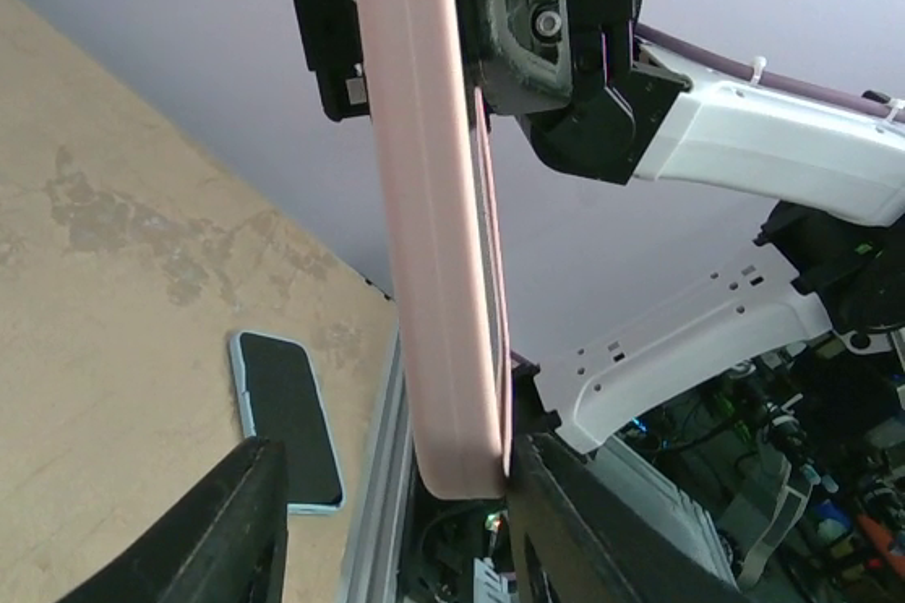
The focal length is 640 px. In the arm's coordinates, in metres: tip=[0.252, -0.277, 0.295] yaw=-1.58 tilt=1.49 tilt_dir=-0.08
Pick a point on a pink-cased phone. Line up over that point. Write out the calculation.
Pink-cased phone: pixel (430, 148)
Spot straight below the gripper: (396, 470)
Offset right in the image: about -0.028 m, ignoring height (the point only appears right of the landing spot because of the viewpoint)
Offset up in the image: about 0.009 m
Image right, in the arm's axes = (cos(yaw), sin(yaw)) = (cos(-1.58), sin(-1.58)) = (-0.009, -1.000)
Image up, in the arm's axes = (-sin(yaw), cos(yaw)) = (1.000, -0.009)
Move = offset right * image right + offset up * image up = -0.028 * (-0.009, -1.000) + 0.009 * (1.000, -0.009) = (0.009, 0.028) m
Goal = tip + move = (0.252, -0.277) + (0.009, 0.028) = (0.261, -0.249) m
Distance to move = sqrt(0.009^2 + 0.028^2) = 0.029 m
Already lined up (within 0.02 m)? 0.029 >= 0.02, so no
